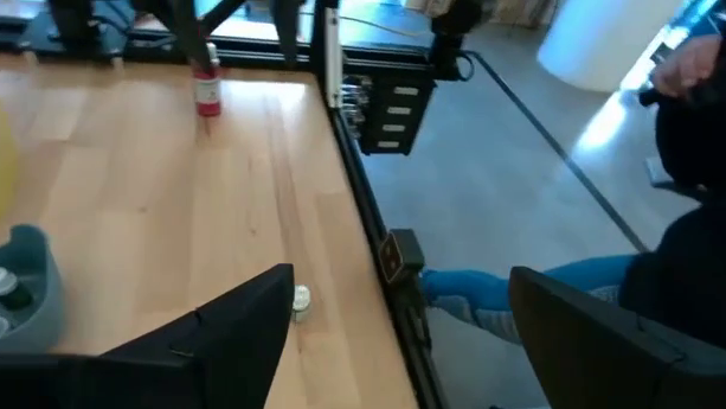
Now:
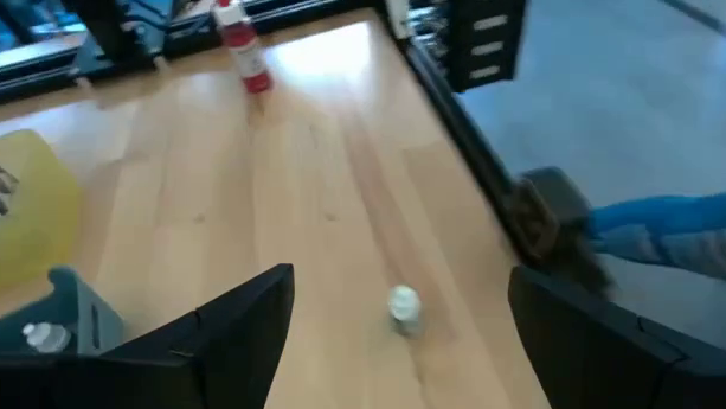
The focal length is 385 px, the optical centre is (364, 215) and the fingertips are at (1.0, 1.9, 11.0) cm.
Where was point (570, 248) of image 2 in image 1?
[409, 280]
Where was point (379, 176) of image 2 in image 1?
[295, 208]
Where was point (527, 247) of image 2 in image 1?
[385, 277]
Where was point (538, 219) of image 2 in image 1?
[394, 260]
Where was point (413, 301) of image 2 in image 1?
[307, 297]
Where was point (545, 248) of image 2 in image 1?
[395, 279]
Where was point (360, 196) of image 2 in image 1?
[279, 220]
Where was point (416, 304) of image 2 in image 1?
[308, 299]
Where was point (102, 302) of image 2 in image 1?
[54, 263]
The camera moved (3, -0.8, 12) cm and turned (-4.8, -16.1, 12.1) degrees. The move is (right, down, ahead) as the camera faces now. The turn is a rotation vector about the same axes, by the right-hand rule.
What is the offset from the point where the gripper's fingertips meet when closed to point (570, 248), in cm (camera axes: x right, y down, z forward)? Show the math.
Same point in image 1: (409, 280)
Lens distortion: small
Corrected for the turn = (409, 280) rotated by (4.8, 16.1, -12.1) degrees = (534, 228)
Parallax in x = 534 - 570 = -36 px
Pixels from centre = 534 - 364 = 170 px
Depth = (focal length × move right - pixels from centre × move ahead) / parallax = (385 × 3 - 170 × 12) / (-36) = (1155 - 2040) / (-36) = -885 / (-36) = 24.6 cm
Right of the camera = (x - centre x) × depth / focal length = (570 - 364) × 24.6 / 385 = 13.2 cm
Down from the camera = (y - centre y) × depth / focal length = (248 - 215) × 24.6 / 385 = 2.1 cm
Offset = (right, down, depth) - fingertips = (13.2, 2.1, 24.6) - (1.0, 1.9, 11.0) = (12.2, 0.2, 13.6) cm
If I closed now, would that point be between the fingertips? no
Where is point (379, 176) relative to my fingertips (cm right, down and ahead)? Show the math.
Same point in image 1: (295, 208)
Lens distortion: small
Corrected for the turn = (295, 208) rotated by (4.8, 16.1, -12.1) degrees = (400, 179)
Parallax in x = 400 - 379 = 21 px
Pixels from centre = 400 - 364 = 36 px
Depth = (focal length × move right - pixels from centre × move ahead) / parallax = (385 × 3 - 36 × 12) / 21 = (1155 - 432) / 21 = 723 / 21 = 34.4 cm
Right of the camera = (x - centre x) × depth / focal length = (379 - 364) × 34.4 / 385 = 1.3 cm
Down from the camera = (y - centre y) × depth / focal length = (176 - 215) × 34.4 / 385 = -3.5 cm
Offset = (right, down, depth) - fingertips = (1.3, -3.5, 34.4) - (1.0, 1.9, 11.0) = (0.3, -5.4, 23.4) cm
If I closed now, would that point be between the fingertips? no
